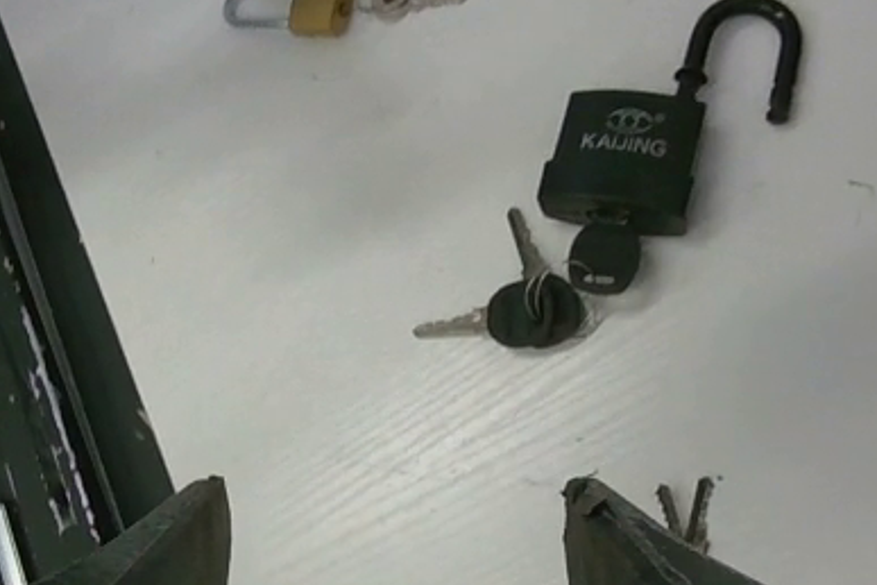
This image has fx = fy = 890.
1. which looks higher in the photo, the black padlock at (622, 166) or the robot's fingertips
the black padlock at (622, 166)
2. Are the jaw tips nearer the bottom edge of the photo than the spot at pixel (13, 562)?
no
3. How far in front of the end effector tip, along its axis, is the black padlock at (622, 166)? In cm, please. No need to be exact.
19
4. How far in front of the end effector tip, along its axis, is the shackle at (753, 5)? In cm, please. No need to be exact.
25
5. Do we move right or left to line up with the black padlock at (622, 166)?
right
